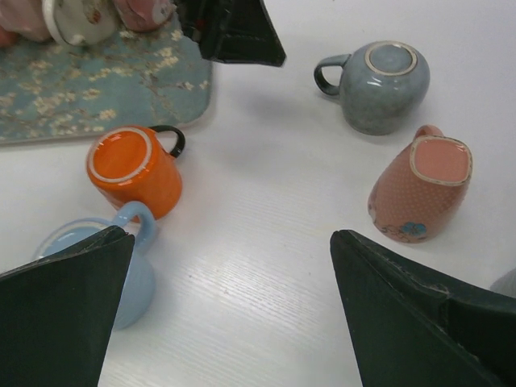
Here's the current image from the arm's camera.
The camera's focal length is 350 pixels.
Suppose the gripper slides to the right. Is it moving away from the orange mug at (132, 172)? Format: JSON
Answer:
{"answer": true}
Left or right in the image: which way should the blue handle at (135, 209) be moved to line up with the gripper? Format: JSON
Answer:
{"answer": "right"}
